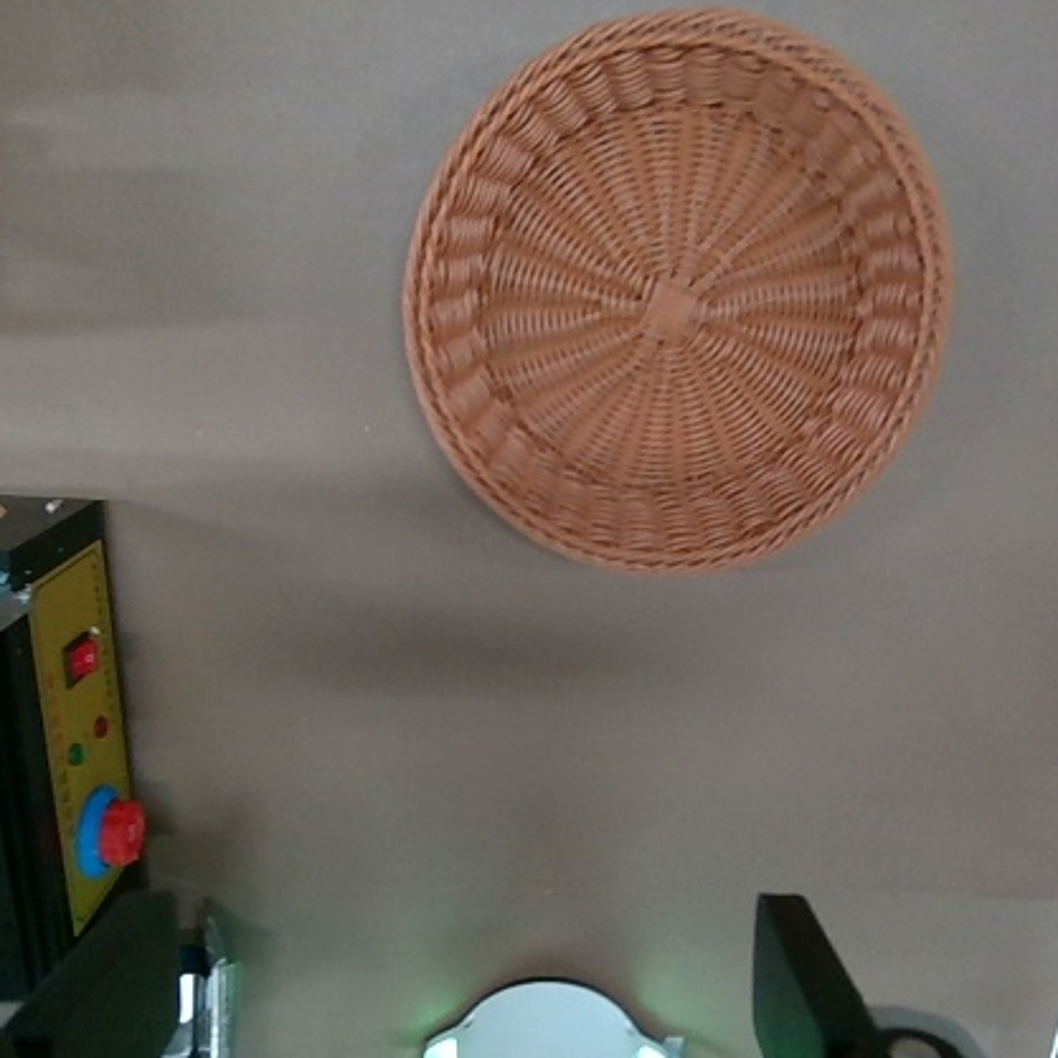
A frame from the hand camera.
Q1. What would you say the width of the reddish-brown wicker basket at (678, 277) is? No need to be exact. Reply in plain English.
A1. Side to side, the width of the reddish-brown wicker basket at (678, 277) is about 289mm.

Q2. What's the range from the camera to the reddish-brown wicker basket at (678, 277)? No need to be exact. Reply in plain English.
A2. The scene depth at the reddish-brown wicker basket at (678, 277) is 566mm.

